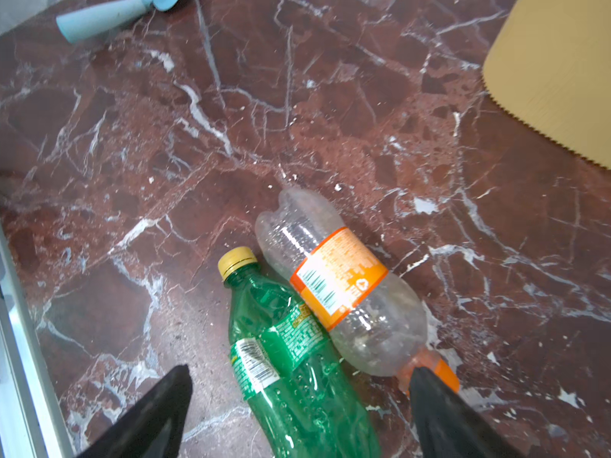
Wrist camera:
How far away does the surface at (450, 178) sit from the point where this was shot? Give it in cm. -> 24.1
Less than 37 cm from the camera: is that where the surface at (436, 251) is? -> yes
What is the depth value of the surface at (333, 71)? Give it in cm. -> 29.1
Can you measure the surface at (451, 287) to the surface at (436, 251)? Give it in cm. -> 2.9
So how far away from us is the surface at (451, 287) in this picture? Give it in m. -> 0.210
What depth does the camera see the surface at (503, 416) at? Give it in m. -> 0.181
